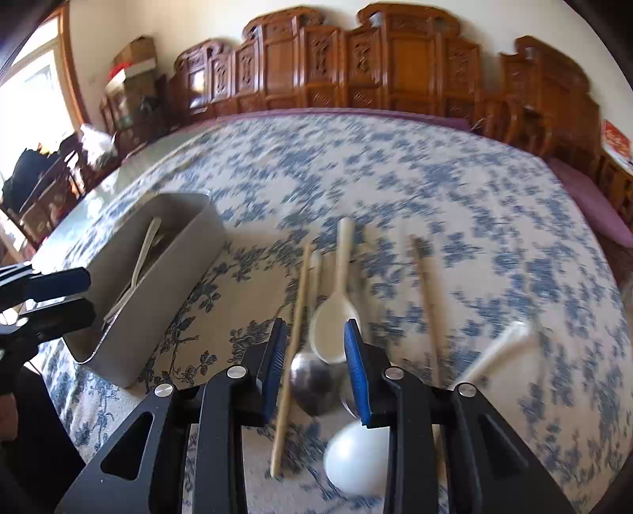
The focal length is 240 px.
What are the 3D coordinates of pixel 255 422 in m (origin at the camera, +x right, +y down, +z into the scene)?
(-0.019, 0.050, 0.065)

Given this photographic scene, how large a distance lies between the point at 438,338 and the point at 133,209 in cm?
49.9

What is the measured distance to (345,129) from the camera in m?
0.460

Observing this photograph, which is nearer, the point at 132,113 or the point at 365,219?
the point at 365,219

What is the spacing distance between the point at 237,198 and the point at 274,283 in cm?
16.5

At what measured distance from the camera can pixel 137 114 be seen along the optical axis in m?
1.181

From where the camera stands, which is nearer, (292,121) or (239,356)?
(239,356)

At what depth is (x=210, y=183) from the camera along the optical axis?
36.1cm

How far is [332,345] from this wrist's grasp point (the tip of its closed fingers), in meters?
0.024

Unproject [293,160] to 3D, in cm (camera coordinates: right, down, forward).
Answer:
(-3.5, -17.3, 37.1)

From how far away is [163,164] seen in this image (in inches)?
19.64

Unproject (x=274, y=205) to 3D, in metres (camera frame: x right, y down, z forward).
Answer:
(-0.049, -0.074, 0.287)

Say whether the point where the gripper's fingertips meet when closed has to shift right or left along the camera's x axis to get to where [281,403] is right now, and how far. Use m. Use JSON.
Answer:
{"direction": "left", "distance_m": 0.023}

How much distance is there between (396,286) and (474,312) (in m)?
0.072

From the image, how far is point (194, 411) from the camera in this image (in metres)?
0.065

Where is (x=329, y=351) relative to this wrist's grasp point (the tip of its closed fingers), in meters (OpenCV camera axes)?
(0.008, 0.015, 0.014)

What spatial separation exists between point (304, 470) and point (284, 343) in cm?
8.8

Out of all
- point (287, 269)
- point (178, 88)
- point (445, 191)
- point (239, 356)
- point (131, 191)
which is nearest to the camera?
point (239, 356)

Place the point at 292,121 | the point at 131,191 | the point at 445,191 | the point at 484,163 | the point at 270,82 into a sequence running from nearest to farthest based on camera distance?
the point at 445,191 < the point at 484,163 < the point at 131,191 < the point at 292,121 < the point at 270,82

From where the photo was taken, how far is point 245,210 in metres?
0.288

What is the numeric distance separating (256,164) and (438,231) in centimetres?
30.6

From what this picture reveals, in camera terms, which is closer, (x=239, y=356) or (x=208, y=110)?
(x=239, y=356)

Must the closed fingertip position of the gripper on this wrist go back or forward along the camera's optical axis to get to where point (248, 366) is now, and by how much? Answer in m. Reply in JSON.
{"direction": "back", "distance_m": 0.045}

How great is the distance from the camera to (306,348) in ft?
0.525

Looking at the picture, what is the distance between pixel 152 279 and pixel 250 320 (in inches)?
3.43

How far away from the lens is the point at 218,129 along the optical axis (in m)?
0.622

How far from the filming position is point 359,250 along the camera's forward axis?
0.223 metres
